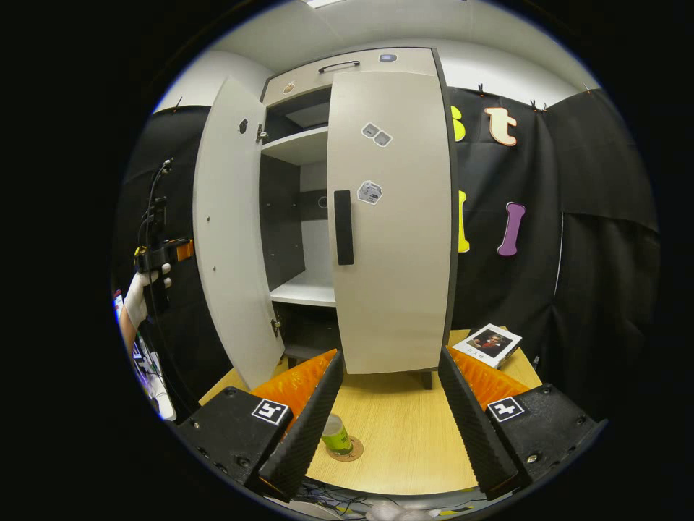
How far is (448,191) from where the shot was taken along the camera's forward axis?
1.269ft

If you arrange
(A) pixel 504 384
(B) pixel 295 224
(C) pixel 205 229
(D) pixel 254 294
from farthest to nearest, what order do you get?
(B) pixel 295 224
(D) pixel 254 294
(C) pixel 205 229
(A) pixel 504 384

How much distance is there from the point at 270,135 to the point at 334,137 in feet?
0.992

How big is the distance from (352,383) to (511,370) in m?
0.538

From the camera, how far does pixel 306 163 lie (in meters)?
0.716

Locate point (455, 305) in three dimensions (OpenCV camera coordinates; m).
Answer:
(0.523, 0.241, 0.950)

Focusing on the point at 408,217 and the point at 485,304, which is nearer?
the point at 408,217

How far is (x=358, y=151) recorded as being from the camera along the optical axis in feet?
1.317

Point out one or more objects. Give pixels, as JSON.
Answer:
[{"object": "pale wooden bench", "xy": [405, 442]}, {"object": "round cork coaster", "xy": [353, 454]}]

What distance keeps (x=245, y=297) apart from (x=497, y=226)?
1041mm

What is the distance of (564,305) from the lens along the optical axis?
0.674 meters

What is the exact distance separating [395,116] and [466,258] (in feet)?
2.567

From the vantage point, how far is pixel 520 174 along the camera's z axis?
72.3 centimetres

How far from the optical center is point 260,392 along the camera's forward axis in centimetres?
8.6

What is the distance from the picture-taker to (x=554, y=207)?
27.17 inches

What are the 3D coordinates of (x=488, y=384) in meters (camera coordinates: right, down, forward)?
(0.070, 0.073, 0.076)

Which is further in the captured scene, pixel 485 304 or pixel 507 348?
pixel 485 304

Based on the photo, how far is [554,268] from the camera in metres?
0.752
